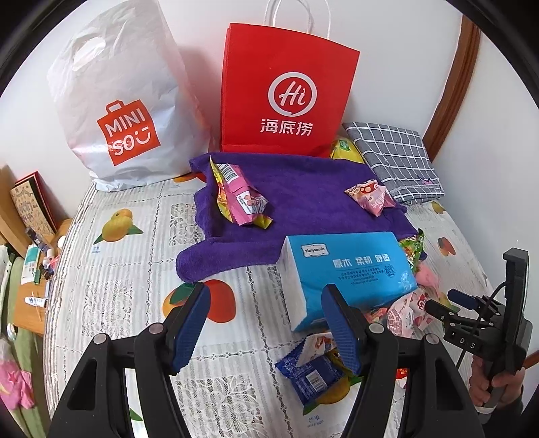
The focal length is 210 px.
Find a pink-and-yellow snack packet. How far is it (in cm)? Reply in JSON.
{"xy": [240, 202], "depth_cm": 22.7}
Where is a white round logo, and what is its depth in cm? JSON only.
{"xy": [294, 92], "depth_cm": 28.1}
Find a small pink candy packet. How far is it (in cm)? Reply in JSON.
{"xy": [373, 196], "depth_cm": 32.0}
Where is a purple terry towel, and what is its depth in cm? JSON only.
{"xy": [304, 189], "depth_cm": 36.0}
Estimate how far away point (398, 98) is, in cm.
40.2
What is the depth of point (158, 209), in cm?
28.8
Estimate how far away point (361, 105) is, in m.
0.419
